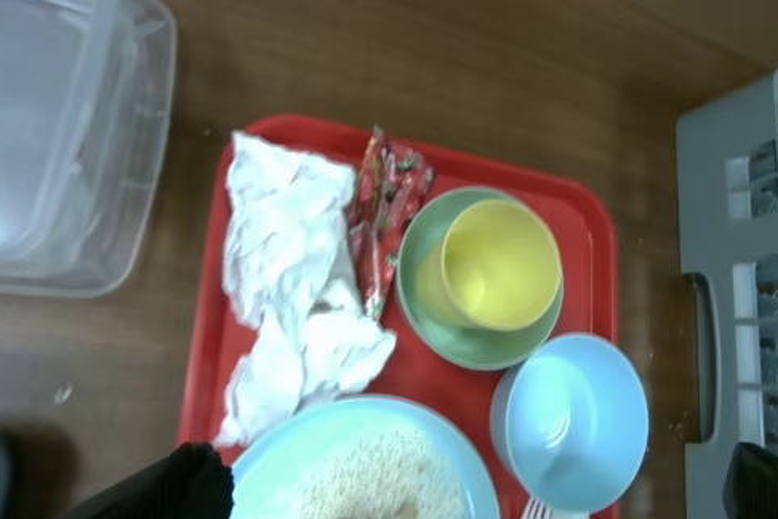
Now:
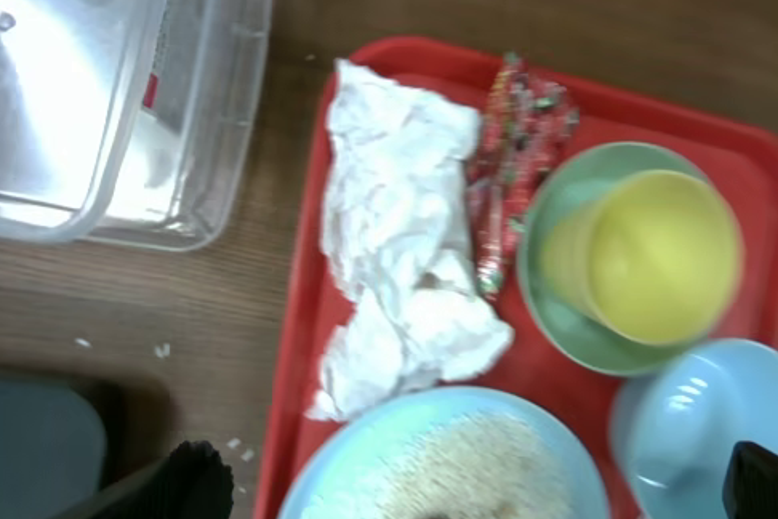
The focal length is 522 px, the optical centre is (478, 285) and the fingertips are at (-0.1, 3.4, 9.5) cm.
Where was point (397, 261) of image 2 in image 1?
[296, 286]
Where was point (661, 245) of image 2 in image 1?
[507, 263]
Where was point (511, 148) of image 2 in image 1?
[382, 199]
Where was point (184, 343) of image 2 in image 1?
[86, 387]
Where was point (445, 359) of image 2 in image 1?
[341, 373]
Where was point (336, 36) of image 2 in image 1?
[229, 115]
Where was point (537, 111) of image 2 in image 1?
[400, 171]
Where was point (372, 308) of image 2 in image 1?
[274, 331]
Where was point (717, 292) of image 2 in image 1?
[555, 288]
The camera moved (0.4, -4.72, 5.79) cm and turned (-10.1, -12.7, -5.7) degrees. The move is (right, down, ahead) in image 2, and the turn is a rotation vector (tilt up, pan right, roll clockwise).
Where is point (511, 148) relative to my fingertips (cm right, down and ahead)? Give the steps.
In image 1: (382, 199)
Lens distortion: small
Corrected for the turn = (382, 199) rotated by (10.1, 12.7, 5.7) degrees = (511, 99)
Disparity in y = 99 - 148 = -49 px
Pixels from centre = 99 - 285 = -186 px
Depth = (focal length * move down - pixels from centre * move ahead) / disparity = (522 * (-4.72) - (-186) * 5.79) / (-49) = (-2463.84 - (-1076.94)) / (-49) = -1386.9 / (-49) = 28.3 cm
Right of the camera = (x - centre x) * depth / focal length = (511 - 478) * 28.3 / 522 = 1.8 cm
Down from the camera = (y - centre y) * depth / focal length = (148 - 285) * 28.3 / 522 = -7.4 cm
From the fingertips = (right, down, depth) - fingertips = (1.8, -7.4, 28.3) - (-0.1, 3.4, 9.5) = (1.9, -10.8, 18.8) cm
If I closed now, would that point be between the fingertips? no
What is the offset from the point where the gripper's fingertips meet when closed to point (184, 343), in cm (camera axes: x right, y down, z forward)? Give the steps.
In image 1: (86, 387)
Lens distortion: small
Corrected for the turn = (86, 387) rotated by (10.1, 12.7, 5.7) degrees = (244, 258)
Disparity in y = 258 - 343 = -85 px
Pixels from centre = 258 - 285 = -27 px
Depth = (focal length * move down - pixels from centre * move ahead) / disparity = (522 * (-4.72) - (-27) * 5.79) / (-85) = (-2463.84 - (-156.33)) / (-85) = -2307.51 / (-85) = 27.1 cm
Right of the camera: about -15.4 cm
Down from the camera: about 3.1 cm
From the fingertips = (right, down, depth) - fingertips = (-15.4, 3.1, 27.1) - (-0.1, 3.4, 9.5) = (-15.3, -0.3, 17.6) cm
If I closed now, would that point be between the fingertips? no
